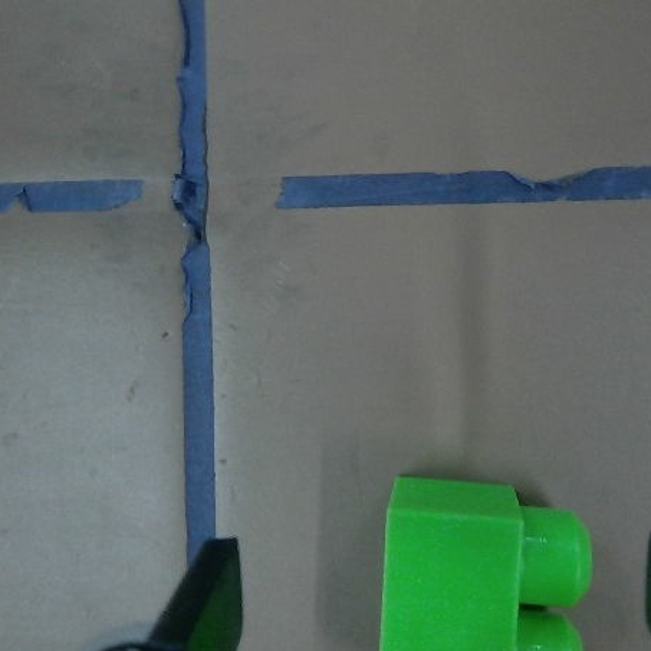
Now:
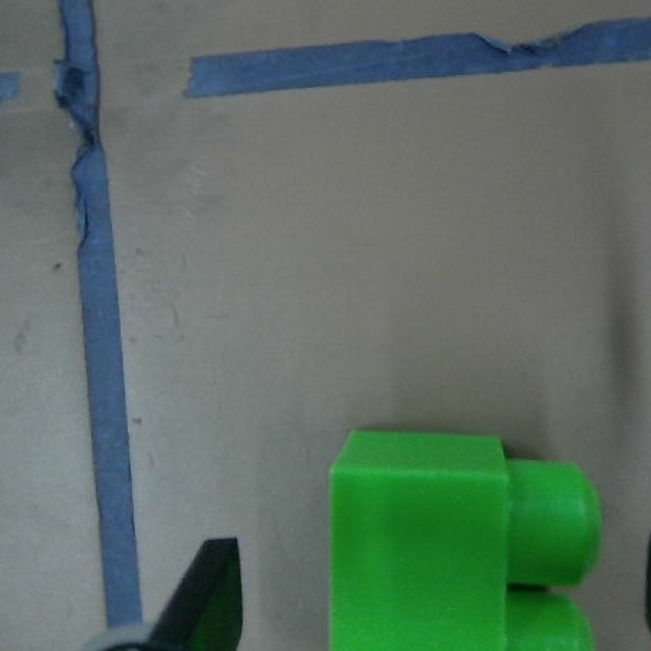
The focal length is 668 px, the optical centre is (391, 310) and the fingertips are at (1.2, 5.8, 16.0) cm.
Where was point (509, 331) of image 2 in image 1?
[524, 403]
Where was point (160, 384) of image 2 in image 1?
[243, 432]
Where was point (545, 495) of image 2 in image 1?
[550, 535]
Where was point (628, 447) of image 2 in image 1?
[614, 499]
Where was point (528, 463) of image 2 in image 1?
[537, 510]
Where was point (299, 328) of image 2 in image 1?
[358, 393]
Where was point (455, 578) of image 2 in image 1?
[479, 597]
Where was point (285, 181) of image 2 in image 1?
[352, 277]
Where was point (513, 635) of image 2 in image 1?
[522, 646]
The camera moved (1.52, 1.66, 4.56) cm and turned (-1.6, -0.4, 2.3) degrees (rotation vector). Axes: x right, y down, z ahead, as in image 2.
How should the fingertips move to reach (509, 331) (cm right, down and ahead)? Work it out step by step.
Same point in image 1: (524, 403)
Lens distortion: small
Without the rotation = (524, 403) rotated by (1.6, 0.4, -2.3) degrees = (532, 379)
Parallax in y = 379 − 331 = 48 px
Pixels from centre = 379 − 310 = 69 px
Depth = (focal length × move down − pixels from centre × move ahead) / parallax = (668 × 1.66 − 69 × 4.56) / 48 = (1108.88 − 314.64) / 48 = 794.24 / 48 = 16.5 cm
Right of the camera = (x − centre x) × depth / focal length = (509 − 391) × 16.5 / 668 = 2.9 cm
Down from the camera = (y − centre y) × depth / focal length = (331 − 310) × 16.5 / 668 = 0.5 cm
Offset = (right, down, depth) − fingertips = (2.9, 0.5, 16.5) − (1.2, 5.8, 16.0) = (1.7, -5.3, 0.5) cm
Would closing now pinch that exact spot? no
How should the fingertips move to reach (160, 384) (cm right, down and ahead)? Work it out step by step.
Same point in image 1: (243, 432)
Lens distortion: small
Without the rotation = (243, 432) rotated by (1.6, 0.4, -2.3) degrees = (253, 418)
Parallax in x = 253 − 160 = 93 px
Pixels from centre = 253 − 391 = -138 px
Depth = (focal length × move right − pixels from centre × move ahead) / parallax = (668 × 1.52 − (-138) × 4.56) / 93 = (1015.36 − (-629.28)) / 93 = 1644.64 / 93 = 17.7 cm
Right of the camera = (x − centre x) × depth / focal length = (160 − 391) × 17.7 / 668 = -6.1 cm
Down from the camera = (y − centre y) × depth / focal length = (384 − 310) × 17.7 / 668 = 2.0 cm
Offset = (right, down, depth) − fingertips = (-6.1, 2.0, 17.7) − (1.2, 5.8, 16.0) = (-7.3, -3.8, 1.7) cm
Would closing now pinch that exact spot? no
